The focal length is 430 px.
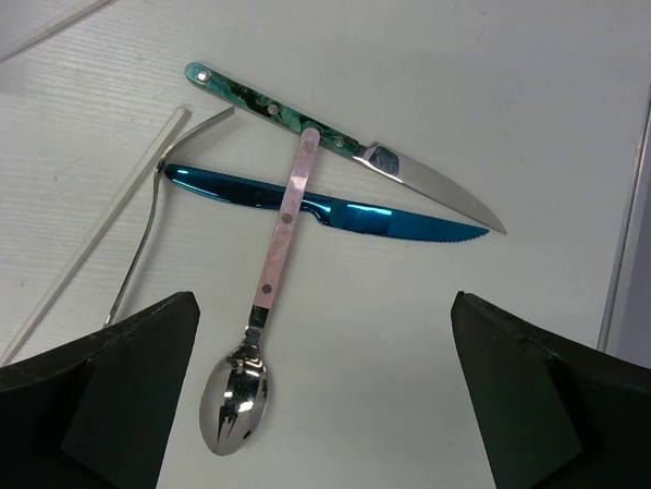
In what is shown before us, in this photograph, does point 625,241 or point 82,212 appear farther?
point 625,241

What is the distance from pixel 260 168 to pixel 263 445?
0.19m

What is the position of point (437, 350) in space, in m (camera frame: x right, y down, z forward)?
(0.078, 0.074, 0.302)

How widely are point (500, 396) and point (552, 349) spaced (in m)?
0.02

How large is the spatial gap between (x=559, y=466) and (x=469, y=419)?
0.25 metres

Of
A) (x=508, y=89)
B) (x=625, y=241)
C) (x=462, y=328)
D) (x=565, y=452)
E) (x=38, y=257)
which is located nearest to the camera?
(x=565, y=452)

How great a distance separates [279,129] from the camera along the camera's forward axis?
273 mm

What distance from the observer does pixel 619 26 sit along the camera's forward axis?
298 millimetres

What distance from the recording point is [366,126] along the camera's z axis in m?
0.28

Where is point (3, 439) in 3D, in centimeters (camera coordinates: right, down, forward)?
(-4.7, 2.9, 6.2)

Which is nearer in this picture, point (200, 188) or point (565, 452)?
point (565, 452)

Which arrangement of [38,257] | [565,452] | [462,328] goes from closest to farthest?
[565,452], [462,328], [38,257]

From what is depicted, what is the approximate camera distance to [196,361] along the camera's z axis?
279 mm

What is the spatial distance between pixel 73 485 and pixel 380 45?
27.6 centimetres

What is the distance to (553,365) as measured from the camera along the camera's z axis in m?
0.08

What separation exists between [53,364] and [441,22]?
29.1 cm

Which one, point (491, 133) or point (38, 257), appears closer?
point (38, 257)

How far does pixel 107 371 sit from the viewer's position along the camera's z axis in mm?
90

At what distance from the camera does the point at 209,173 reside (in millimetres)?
266

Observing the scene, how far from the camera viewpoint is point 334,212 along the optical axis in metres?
0.28

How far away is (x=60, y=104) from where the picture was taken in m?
0.25

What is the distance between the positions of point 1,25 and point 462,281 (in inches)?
12.89

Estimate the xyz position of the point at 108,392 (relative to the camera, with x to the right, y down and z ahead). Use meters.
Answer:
(-0.046, 0.032, 0.090)
